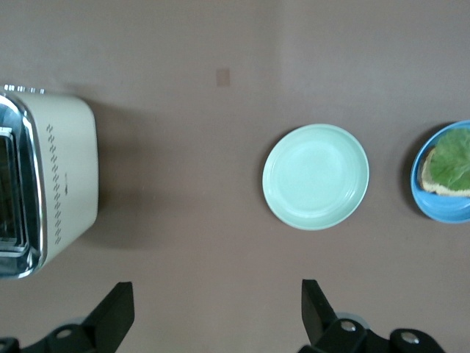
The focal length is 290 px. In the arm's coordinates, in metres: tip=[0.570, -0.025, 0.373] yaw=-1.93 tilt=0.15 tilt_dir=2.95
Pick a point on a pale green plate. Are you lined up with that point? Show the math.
Pale green plate: pixel (316, 177)
Spot straight below the gripper: (226, 165)
Offset right in the image ≈ 0.168 m
Offset up in the image ≈ -0.027 m
Image right, in the arm's axes = (cos(yaw), sin(yaw)) = (cos(-1.93), sin(-1.93)) = (-0.352, -0.936)
Image up, in the arm's axes = (-sin(yaw), cos(yaw)) = (0.936, -0.352)
Move = offset right × image right + offset up × image up = 0.168 × (-0.352, -0.936) + (-0.027) × (0.936, -0.352) = (-0.084, -0.148) m
Target = tip + move = (0.570, -0.025) + (-0.084, -0.148) = (0.486, -0.173) m
Length of the move = √((-0.084)² + (-0.148)²) = 0.170 m
Lined up (within 0.02 m)? 0.170 ≥ 0.02, so no
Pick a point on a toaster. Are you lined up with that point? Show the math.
Toaster: pixel (62, 177)
Spot straight below the gripper: (226, 165)
Offset right in the image ≈ -0.227 m
Offset up in the image ≈ 0.012 m, after correcting for the viewing angle (in raw pixels, the point is below the landing spot)
Image right, in the arm's axes = (cos(yaw), sin(yaw)) = (cos(-1.93), sin(-1.93)) = (-0.352, -0.936)
Image up, in the arm's axes = (-sin(yaw), cos(yaw)) = (0.936, -0.352)
Move = offset right × image right + offset up × image up = -0.227 × (-0.352, -0.936) + 0.012 × (0.936, -0.352) = (0.091, 0.208) m
Target = tip + move = (0.570, -0.025) + (0.091, 0.208) = (0.661, 0.183) m
Length of the move = √(0.091² + 0.208²) = 0.227 m
Lined up (within 0.02 m)? 0.227 ≥ 0.02, so no
